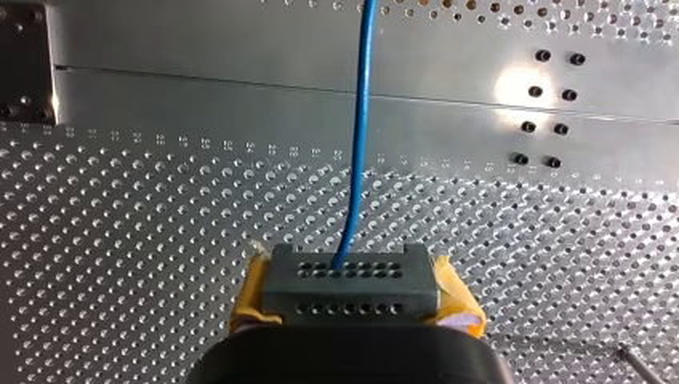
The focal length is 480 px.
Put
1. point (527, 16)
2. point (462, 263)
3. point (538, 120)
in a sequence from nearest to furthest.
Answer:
point (527, 16) < point (538, 120) < point (462, 263)

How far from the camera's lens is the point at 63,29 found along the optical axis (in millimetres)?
407

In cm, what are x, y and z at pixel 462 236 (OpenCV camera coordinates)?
(11.6, 2.9, 46.5)

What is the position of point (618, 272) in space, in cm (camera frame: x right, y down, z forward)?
(27.3, 6.6, 47.8)

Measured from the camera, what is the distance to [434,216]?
45.9cm

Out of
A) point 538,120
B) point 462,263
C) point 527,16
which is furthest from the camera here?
point 462,263

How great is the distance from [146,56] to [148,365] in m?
0.311

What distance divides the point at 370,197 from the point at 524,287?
0.593ft

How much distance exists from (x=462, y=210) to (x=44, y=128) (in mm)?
388

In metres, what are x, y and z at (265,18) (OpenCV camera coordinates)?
(-0.064, -0.157, 0.404)

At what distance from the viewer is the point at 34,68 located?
0.412m

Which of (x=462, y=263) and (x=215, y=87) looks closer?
(x=215, y=87)

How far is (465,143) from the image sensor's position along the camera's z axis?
17.21 inches

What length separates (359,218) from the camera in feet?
1.502

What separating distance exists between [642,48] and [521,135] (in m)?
0.121

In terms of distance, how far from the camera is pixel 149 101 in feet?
1.394

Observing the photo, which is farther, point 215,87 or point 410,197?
point 410,197

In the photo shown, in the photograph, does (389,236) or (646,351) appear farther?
(646,351)

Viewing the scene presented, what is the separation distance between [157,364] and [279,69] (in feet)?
1.078

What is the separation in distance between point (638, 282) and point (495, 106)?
0.233 meters

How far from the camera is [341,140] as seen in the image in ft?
1.430

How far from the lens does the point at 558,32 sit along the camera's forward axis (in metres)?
0.409

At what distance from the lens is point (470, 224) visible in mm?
463
